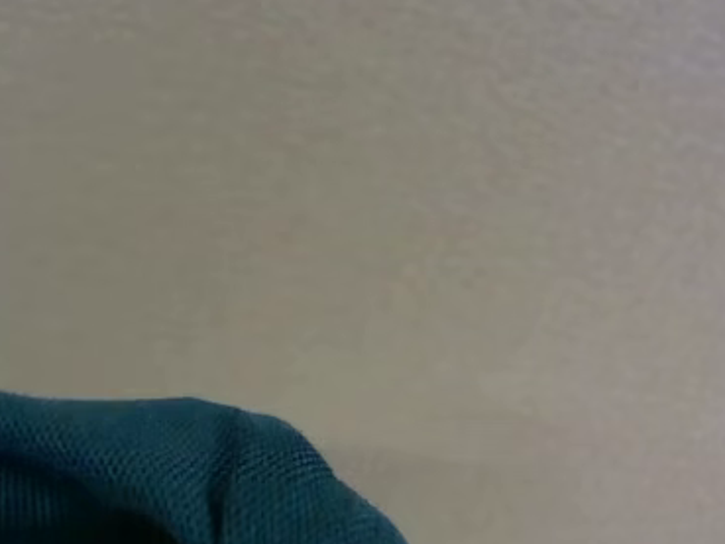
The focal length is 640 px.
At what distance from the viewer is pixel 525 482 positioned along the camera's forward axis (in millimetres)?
279

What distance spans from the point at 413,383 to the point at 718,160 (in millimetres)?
119

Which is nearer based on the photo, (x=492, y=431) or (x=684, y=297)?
(x=684, y=297)

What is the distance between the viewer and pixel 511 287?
0.225m

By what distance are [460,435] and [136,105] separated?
0.173 m

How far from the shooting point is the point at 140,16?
16.1 cm

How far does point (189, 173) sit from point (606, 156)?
124mm

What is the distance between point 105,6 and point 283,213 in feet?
0.254

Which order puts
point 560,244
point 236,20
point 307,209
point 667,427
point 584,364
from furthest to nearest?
point 667,427 > point 584,364 > point 560,244 > point 307,209 > point 236,20

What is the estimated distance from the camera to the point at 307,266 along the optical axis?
208 millimetres

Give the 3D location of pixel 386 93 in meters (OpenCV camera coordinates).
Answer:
(0.006, -0.050, 0.183)

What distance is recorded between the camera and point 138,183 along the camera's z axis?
184mm

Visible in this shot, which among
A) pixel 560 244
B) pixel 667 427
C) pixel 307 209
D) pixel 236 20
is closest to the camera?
pixel 236 20

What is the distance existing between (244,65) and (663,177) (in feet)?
0.432

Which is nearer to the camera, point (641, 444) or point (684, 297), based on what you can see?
point (684, 297)

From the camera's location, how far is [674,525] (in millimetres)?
307

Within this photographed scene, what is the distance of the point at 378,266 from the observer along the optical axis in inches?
8.35

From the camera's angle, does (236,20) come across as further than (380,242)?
No

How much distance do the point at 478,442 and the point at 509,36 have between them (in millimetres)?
155

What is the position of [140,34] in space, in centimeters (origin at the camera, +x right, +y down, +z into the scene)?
(-5.9, -6.4, 16.3)

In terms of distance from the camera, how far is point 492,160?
0.651 ft

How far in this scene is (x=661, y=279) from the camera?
232 millimetres

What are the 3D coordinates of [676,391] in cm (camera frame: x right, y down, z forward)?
(11.6, 4.5, 26.2)
